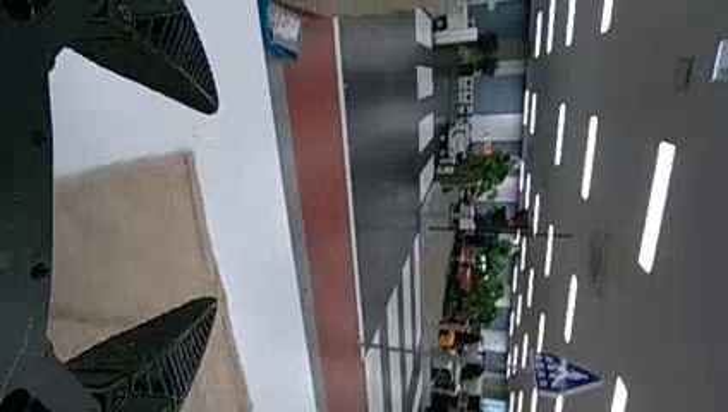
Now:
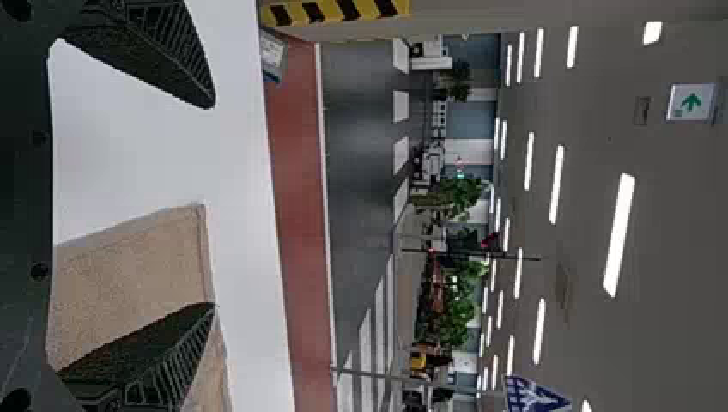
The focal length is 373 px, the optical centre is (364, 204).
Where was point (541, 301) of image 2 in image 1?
[573, 279]
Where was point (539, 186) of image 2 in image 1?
[571, 160]
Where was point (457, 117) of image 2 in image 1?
[484, 92]
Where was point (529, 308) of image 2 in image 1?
[560, 286]
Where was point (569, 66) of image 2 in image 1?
[603, 30]
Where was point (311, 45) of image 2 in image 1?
[329, 20]
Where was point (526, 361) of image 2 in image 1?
[557, 339]
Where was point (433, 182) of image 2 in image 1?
[459, 160]
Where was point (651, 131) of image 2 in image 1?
[693, 95]
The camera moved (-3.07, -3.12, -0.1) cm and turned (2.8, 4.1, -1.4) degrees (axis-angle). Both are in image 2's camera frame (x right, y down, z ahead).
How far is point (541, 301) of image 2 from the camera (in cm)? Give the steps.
Match in image 1: (573, 279)
Lens distortion: small
Corrected for the turn = (573, 279) rotated by (-2.8, -4.1, 1.4) degrees = (539, 300)
Shift in x = 539 − 541 = -2 px, too small to triangulate
Depth by eye ≈ 651.3 cm
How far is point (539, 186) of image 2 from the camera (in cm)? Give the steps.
Match in image 1: (571, 160)
Lens distortion: small
Corrected for the turn = (571, 160) rotated by (-2.8, -4.1, 1.4) degrees = (537, 184)
Shift in x = 537 − 539 = -2 px, too small to triangulate
Depth by eye ≈ 710.2 cm
